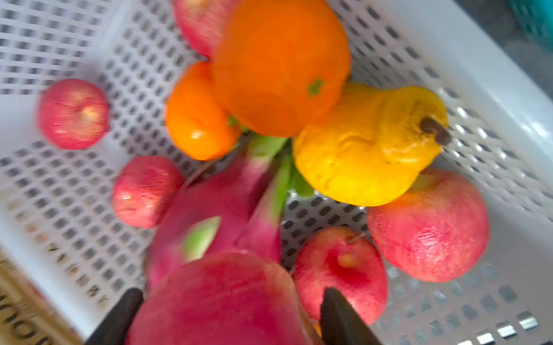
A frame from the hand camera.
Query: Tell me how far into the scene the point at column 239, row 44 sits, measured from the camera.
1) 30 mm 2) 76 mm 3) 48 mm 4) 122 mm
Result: 4
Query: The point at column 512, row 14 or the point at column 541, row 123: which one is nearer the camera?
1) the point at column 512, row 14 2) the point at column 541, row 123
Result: 2
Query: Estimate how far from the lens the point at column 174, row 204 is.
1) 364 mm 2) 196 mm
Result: 2
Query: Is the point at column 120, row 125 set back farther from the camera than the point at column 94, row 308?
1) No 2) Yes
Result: 2
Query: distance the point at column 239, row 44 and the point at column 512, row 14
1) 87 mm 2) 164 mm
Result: 2
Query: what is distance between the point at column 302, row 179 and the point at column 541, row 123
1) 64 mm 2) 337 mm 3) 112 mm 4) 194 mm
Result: 3
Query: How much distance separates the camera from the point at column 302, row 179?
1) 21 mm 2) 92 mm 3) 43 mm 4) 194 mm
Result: 4
